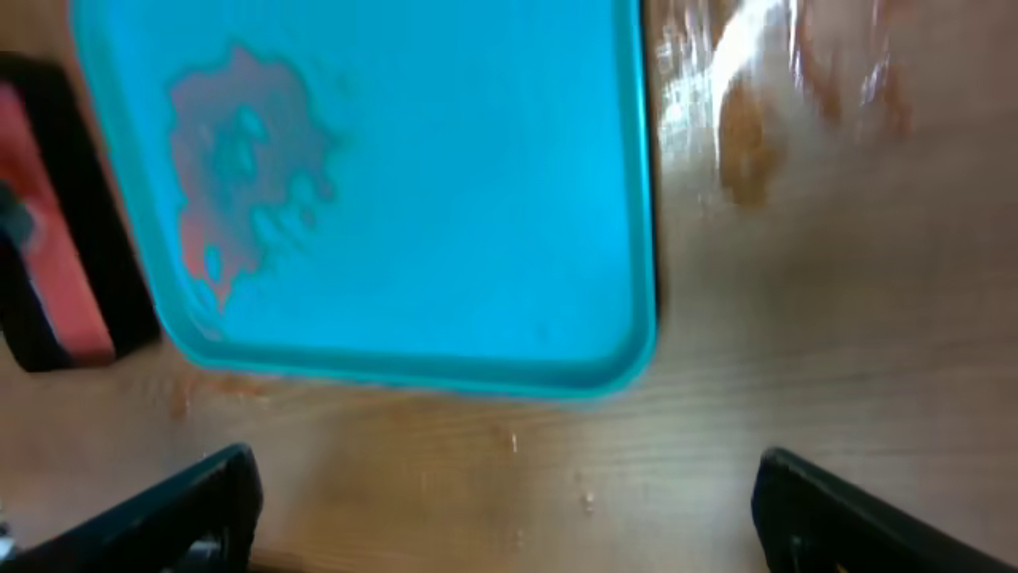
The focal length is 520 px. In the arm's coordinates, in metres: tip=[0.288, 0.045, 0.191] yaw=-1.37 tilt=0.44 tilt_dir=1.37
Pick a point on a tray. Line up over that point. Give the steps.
Tray: pixel (379, 152)
Going straight down, the gripper lands at: (654, 266)
Error right in the image ≈ -0.169 m
Error up in the image ≈ 0.055 m
Image right, in the arm's axes = (cos(yaw), sin(yaw)) = (cos(-1.37), sin(-1.37)) = (0.199, -0.980)
Image up, in the arm's axes = (-sin(yaw), cos(yaw)) = (0.980, 0.199)
Move = error right × image right + error up × image up = -0.169 × (0.199, -0.980) + 0.055 × (0.980, 0.199) = (0.020, 0.177) m
New position = tip + move = (0.288, 0.045) + (0.020, 0.177) = (0.308, 0.222) m
Length of the move = √(0.020² + 0.177²) = 0.178 m
Lined up to begin with (within 0.02 m)? 0.178 ≥ 0.02, so no
